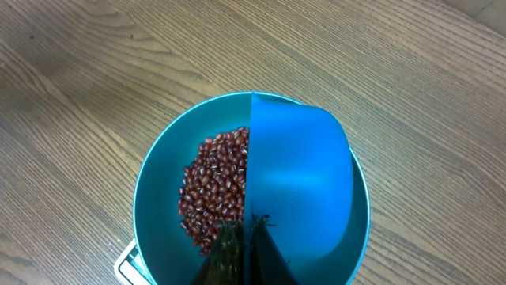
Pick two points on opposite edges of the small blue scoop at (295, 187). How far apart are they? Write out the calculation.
Physical span ≈ 4.4 cm
Edge pixels: (247, 184), (352, 191)
Apparent span = √((352 - 247)² + (191 - 184)²) = 105 px
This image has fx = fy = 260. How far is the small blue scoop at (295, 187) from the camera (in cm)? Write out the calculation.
Depth = focal length · physical span / apparent span = 260 · 4.4 / 105 = 10.9 cm
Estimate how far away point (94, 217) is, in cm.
28.6
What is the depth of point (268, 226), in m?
0.10
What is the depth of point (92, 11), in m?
0.33
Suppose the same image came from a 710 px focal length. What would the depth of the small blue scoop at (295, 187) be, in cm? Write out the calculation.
Depth = focal length · physical span / apparent span = 710 · 4.4 / 105 = 29.8 cm
